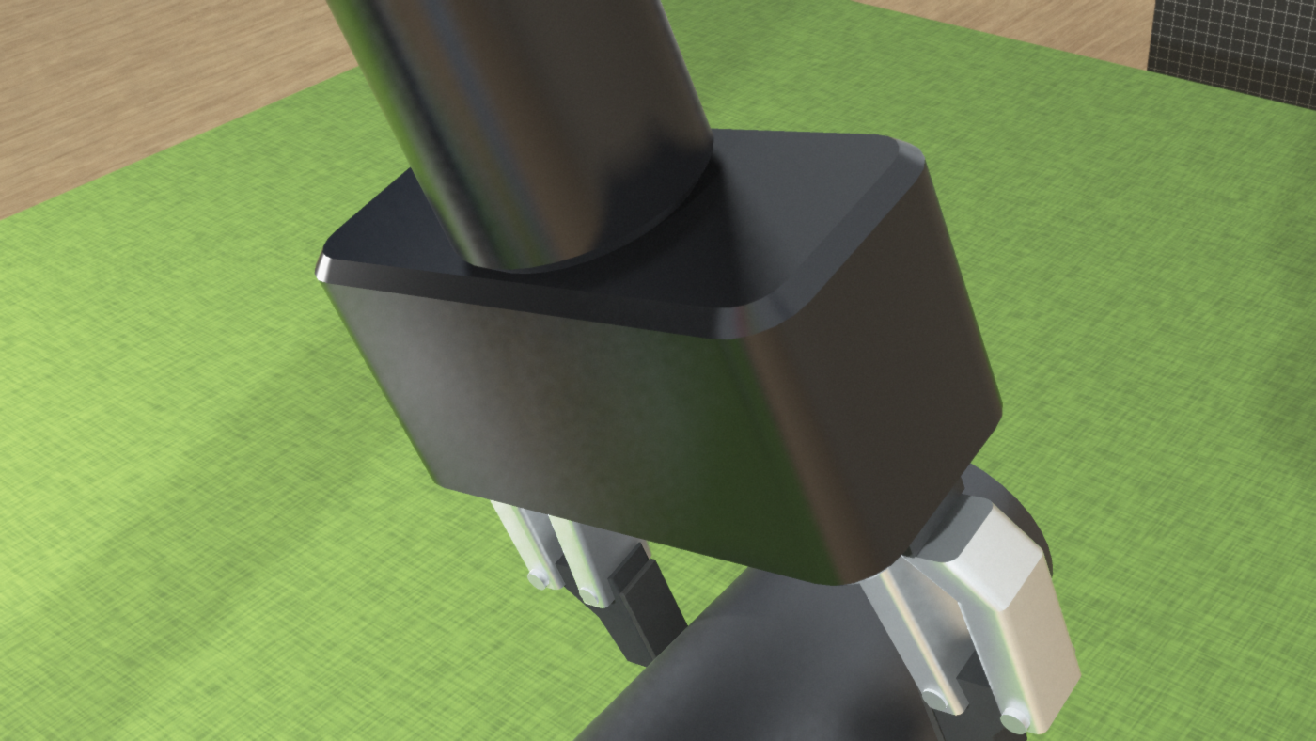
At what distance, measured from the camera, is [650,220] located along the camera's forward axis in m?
0.244

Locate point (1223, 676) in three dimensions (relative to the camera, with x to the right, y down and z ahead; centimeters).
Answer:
(27.8, 15.1, 83.2)

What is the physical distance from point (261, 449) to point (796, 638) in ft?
2.528

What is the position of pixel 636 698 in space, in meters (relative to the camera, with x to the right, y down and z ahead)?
(-0.004, 0.059, 0.304)

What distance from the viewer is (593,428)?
0.259m

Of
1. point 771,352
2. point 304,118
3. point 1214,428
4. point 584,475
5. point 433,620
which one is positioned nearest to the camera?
point 771,352

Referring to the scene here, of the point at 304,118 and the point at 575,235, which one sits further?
the point at 304,118

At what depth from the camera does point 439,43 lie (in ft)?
0.741

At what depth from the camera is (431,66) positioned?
0.228 meters

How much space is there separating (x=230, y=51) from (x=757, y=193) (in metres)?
3.655

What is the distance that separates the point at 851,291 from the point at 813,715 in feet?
0.310

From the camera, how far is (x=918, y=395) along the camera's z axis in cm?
24.5

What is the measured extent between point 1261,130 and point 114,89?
2.763m

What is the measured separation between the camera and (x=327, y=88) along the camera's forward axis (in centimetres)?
149.3

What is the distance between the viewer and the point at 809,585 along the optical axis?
314 mm

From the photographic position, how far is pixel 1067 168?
130.6 centimetres

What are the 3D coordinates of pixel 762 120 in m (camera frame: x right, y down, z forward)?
(0.087, -0.207, 1.402)

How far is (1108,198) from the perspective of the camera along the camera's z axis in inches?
49.68

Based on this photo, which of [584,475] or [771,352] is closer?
[771,352]

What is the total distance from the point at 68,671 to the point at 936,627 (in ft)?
2.279

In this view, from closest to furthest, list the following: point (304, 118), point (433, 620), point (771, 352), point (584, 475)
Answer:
point (771, 352) < point (584, 475) < point (433, 620) < point (304, 118)

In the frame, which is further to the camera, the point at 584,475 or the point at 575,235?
the point at 584,475

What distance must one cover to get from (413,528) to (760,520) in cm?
72.8
